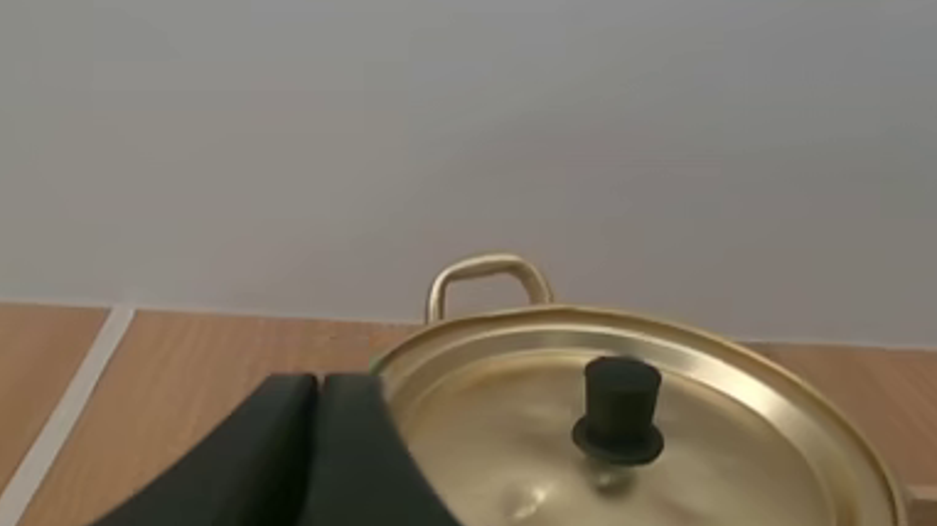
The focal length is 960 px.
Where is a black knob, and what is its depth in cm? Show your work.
Location: (613, 431)
Edges: (618, 357), (618, 463)
Span in pixels = 463 - 357 = 106 px
Physical span ≈ 3.1 cm
Distance from the camera = focal length · physical span / span in pixels = 960 · 3.1 / 106 = 28.1 cm
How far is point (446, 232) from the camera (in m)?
0.493
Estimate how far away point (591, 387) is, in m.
0.285
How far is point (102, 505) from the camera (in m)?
0.366
